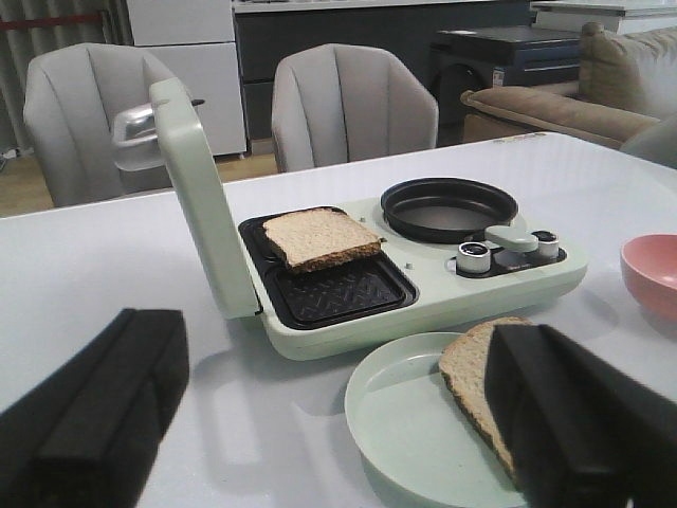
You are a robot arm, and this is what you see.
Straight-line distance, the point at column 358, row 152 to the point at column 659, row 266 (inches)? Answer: About 39.7in
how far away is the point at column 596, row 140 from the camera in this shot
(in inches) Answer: About 60.2in
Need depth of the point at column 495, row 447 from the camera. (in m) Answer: About 0.388m
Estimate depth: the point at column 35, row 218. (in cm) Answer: About 81.7cm
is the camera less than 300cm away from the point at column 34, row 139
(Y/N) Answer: Y
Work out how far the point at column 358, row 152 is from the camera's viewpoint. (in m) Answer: About 1.512m
